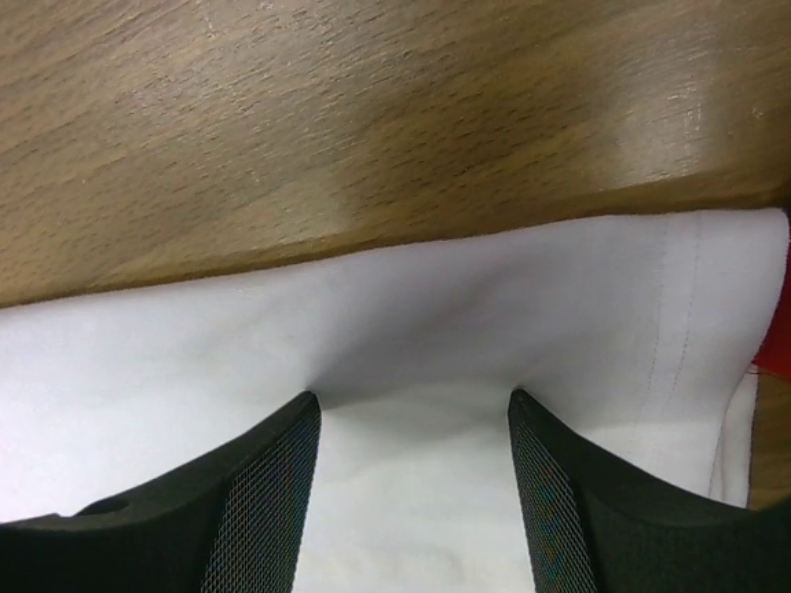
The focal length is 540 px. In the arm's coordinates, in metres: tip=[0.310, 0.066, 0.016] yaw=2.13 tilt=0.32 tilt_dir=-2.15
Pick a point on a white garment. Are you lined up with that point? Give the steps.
White garment: at (629, 322)
Where the gripper would land: (413, 395)
Offset right in the image: about 0.054 m
Offset up in the image: about 0.028 m
Image right, in the arm's axes = (cos(yaw), sin(yaw)) = (cos(2.13), sin(2.13)) = (-0.531, 0.848)
Image up, in the arm's axes = (-sin(yaw), cos(yaw)) = (-0.848, -0.531)
Move = offset right * image right + offset up * image up = 0.054 * (-0.531, 0.848) + 0.028 * (-0.848, -0.531) = (-0.052, 0.031) m
Target = tip + move = (0.310, 0.066) + (-0.052, 0.031) = (0.258, 0.097) m
Distance to move = sqrt((-0.052)^2 + 0.031^2) = 0.061 m
Lined up (within 0.02 m)? 0.061 >= 0.02, so no
